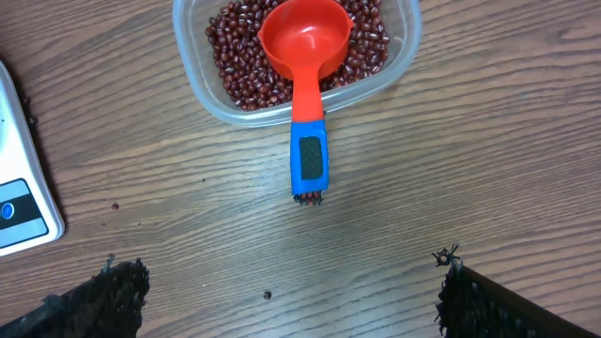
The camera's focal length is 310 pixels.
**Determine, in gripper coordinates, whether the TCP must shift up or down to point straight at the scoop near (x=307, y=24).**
Up

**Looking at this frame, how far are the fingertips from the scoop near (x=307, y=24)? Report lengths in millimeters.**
206 mm

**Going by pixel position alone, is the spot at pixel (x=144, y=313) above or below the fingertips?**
Below

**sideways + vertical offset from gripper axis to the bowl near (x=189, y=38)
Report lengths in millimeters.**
Left 76 mm and up 66 mm

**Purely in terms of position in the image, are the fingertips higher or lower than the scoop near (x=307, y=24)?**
Lower

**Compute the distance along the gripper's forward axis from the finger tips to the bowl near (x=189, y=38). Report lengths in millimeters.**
153 mm

